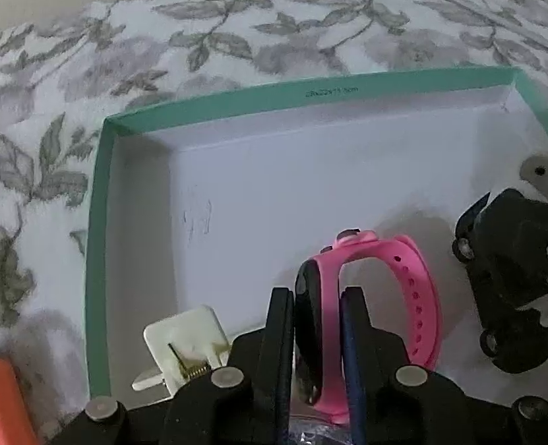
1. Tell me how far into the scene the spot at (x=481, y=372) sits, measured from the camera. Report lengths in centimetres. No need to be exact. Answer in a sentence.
From where the picture was taken, the spot at (x=481, y=372) is about 14 centimetres away.
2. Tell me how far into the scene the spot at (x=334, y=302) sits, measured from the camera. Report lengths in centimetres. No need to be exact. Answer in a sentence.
From where the picture was taken, the spot at (x=334, y=302) is about 11 centimetres away.
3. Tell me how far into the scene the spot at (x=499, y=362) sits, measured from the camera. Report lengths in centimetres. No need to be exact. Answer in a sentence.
From where the picture was taken, the spot at (x=499, y=362) is about 14 centimetres away.
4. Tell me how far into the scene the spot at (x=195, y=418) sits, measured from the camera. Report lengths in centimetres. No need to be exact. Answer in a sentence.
From where the picture was taken, the spot at (x=195, y=418) is about 7 centimetres away.
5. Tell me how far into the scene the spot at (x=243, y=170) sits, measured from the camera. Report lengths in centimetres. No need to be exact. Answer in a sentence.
From where the picture was taken, the spot at (x=243, y=170) is about 20 centimetres away.
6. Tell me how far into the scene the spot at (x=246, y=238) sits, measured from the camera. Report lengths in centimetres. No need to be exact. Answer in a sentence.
From where the picture was taken, the spot at (x=246, y=238) is about 18 centimetres away.
